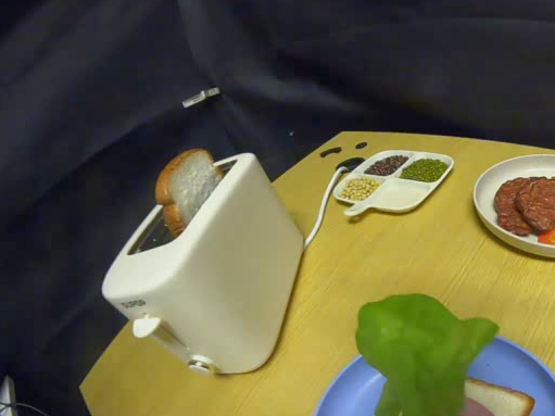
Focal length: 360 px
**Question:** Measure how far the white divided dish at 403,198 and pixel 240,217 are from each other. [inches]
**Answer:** ~9.2 inches

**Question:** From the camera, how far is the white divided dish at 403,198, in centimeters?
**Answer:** ~46.4 centimeters

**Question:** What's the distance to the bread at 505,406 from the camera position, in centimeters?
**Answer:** ~15.6 centimeters

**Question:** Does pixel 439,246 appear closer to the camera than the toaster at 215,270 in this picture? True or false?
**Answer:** false

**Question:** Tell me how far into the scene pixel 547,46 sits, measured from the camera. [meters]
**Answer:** ~0.381 meters

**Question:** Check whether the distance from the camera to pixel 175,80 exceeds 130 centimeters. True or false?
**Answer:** false

